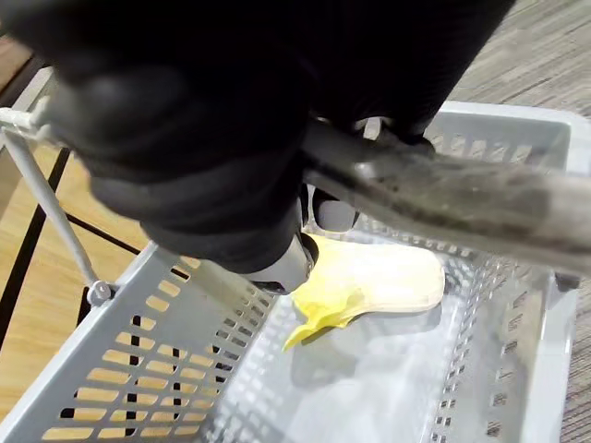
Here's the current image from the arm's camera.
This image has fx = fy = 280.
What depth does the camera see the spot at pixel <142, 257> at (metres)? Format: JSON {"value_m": 0.23}
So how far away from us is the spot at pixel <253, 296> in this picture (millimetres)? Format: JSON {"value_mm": 332}
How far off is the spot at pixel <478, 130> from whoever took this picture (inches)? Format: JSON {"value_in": 8}
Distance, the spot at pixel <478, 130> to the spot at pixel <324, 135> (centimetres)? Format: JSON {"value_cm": 20}
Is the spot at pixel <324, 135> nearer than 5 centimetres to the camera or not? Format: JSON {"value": false}
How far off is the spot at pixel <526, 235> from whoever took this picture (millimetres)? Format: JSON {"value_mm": 54}
